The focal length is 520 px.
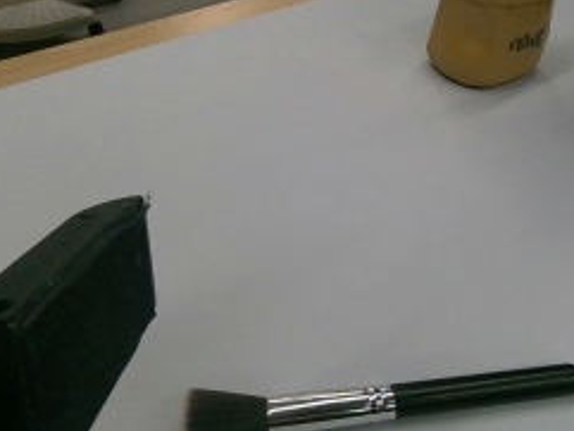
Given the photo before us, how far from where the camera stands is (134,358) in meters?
0.218

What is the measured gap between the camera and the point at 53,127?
13.59 inches

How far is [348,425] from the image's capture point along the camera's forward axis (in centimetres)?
18.9

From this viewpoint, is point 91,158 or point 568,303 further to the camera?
point 91,158

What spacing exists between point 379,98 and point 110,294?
11.82 inches

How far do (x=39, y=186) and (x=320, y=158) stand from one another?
0.529 ft

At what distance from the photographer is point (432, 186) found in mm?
283

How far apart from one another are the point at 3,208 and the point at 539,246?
0.281 meters

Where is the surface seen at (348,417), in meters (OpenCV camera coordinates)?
(0.022, 0.072, 0.187)

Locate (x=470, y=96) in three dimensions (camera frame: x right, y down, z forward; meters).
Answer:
(0.128, -0.083, 0.347)

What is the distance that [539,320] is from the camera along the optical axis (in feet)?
0.712

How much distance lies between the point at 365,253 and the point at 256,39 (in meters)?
0.251

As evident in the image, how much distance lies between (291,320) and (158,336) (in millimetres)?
57

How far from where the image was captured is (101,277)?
0.078 meters

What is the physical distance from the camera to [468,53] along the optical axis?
1.108 feet

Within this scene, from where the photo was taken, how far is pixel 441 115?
33.2cm

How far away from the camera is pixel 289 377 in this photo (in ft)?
0.680

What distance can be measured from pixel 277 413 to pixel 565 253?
0.157 metres

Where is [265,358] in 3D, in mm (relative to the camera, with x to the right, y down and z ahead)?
(-8, 58, 214)

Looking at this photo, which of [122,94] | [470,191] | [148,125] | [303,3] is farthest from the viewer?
[303,3]

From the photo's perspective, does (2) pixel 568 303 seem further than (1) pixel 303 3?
No

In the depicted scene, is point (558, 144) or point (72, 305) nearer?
point (72, 305)

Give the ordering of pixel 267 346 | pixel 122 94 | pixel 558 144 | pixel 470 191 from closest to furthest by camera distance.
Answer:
pixel 267 346 < pixel 470 191 < pixel 558 144 < pixel 122 94
